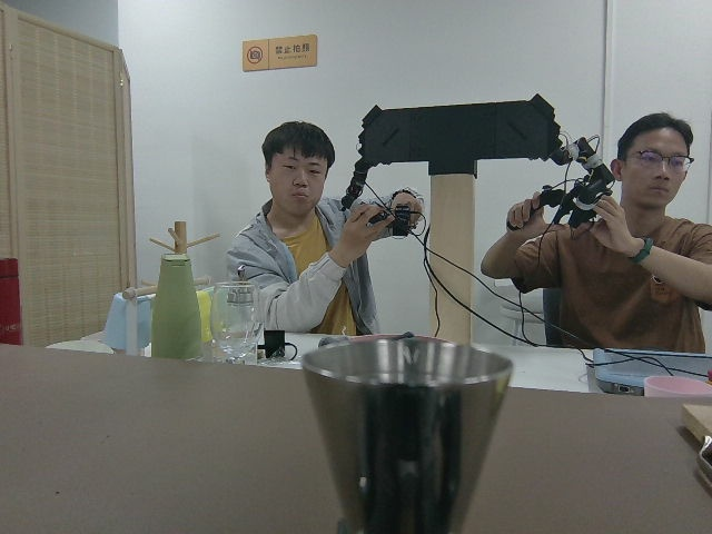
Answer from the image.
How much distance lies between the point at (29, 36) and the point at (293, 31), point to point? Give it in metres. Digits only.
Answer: 1.29
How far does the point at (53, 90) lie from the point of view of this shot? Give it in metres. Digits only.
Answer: 1.68
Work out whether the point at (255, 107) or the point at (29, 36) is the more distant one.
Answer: point at (255, 107)
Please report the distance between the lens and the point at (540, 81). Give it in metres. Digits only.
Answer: 2.30
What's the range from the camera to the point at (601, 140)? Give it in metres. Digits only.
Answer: 2.24
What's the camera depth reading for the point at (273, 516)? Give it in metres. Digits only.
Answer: 0.31
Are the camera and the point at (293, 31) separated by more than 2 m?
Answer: Yes.
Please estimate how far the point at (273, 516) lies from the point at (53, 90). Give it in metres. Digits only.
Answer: 1.81
